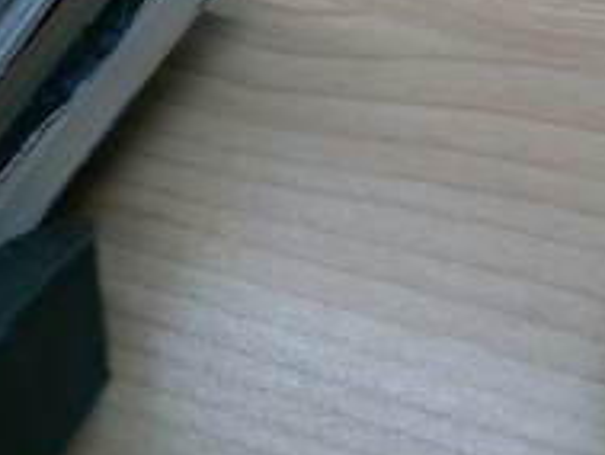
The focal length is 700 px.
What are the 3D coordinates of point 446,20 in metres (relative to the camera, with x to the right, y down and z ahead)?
(0.027, -0.039, 0.129)

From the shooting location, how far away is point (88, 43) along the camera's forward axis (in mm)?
93

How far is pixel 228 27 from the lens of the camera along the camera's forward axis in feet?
0.429

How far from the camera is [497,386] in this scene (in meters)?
0.099

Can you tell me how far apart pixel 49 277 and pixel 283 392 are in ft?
0.129

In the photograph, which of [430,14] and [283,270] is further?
[430,14]

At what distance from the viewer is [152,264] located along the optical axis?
110mm

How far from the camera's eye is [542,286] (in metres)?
0.105

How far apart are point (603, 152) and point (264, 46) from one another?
6.3 cm

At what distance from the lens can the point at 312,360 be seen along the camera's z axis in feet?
0.335

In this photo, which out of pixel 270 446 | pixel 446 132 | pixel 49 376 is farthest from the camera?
pixel 446 132

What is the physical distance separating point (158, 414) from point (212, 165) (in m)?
0.041

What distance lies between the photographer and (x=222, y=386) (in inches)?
3.98

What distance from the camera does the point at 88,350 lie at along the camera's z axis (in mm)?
85

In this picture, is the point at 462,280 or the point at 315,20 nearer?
the point at 462,280

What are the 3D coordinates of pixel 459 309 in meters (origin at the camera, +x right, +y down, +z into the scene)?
(0.024, 0.012, 0.104)

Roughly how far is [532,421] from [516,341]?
1.2cm

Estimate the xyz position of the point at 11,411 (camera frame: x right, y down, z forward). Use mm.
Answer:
(-27, 17, 66)

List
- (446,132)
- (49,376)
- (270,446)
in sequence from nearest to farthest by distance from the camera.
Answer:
(49,376) < (270,446) < (446,132)

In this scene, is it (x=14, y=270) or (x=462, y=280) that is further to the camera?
(x=462, y=280)

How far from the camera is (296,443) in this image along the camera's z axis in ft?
0.319

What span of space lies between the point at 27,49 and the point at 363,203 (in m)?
0.055

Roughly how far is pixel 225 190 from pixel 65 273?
41 mm
